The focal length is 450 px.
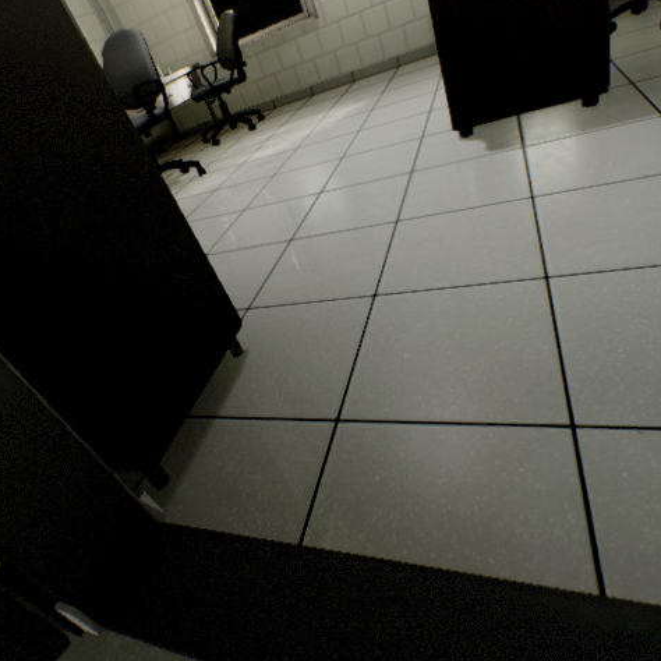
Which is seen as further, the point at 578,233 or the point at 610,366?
the point at 578,233

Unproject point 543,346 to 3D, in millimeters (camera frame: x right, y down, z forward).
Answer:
(500, 32, 1097)

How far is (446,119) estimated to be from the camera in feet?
8.61

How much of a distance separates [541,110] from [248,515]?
2.31 metres

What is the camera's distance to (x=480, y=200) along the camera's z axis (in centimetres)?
173

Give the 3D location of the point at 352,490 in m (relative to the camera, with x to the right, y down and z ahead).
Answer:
(0.04, 0.33, 0.97)

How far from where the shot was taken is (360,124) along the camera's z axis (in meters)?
3.19

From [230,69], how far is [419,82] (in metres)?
2.02

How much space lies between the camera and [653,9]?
2973 mm

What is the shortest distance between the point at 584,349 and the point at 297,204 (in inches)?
65.7

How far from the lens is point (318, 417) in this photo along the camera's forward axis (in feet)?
3.79

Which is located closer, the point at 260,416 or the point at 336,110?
the point at 260,416

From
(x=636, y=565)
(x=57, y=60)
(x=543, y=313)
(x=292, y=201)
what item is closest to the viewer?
(x=636, y=565)

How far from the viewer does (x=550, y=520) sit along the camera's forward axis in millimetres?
815

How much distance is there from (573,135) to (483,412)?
4.96 feet

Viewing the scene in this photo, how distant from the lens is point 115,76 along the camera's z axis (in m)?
3.35

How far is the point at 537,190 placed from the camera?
1648 mm

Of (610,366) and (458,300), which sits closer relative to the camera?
(610,366)

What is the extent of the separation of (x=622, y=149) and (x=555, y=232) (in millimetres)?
587

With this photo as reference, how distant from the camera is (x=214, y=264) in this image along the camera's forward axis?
2.11 m

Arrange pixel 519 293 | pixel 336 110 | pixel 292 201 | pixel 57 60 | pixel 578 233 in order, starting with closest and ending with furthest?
pixel 57 60 < pixel 519 293 < pixel 578 233 < pixel 292 201 < pixel 336 110

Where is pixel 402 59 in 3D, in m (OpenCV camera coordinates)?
(0.74, -2.81, 4.39)

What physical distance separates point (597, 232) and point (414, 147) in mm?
1347
